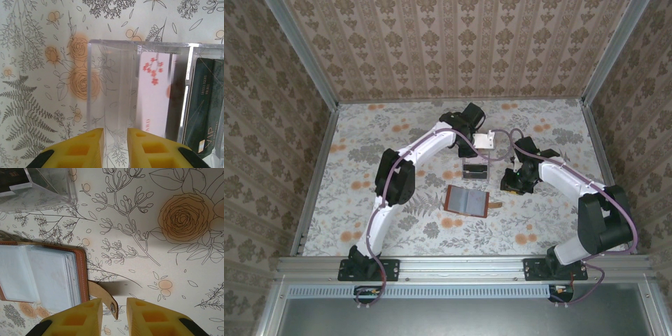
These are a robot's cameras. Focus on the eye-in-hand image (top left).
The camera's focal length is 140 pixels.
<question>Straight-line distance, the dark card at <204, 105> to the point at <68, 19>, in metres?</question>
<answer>0.165</answer>
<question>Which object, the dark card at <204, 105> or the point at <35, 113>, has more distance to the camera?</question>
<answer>point at <35, 113></answer>
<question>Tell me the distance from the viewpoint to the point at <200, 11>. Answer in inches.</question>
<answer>4.9</answer>
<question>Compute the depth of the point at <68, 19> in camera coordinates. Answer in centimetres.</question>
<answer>15.9</answer>
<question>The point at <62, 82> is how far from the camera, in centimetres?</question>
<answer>17.5</answer>
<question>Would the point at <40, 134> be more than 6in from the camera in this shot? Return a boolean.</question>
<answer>true</answer>
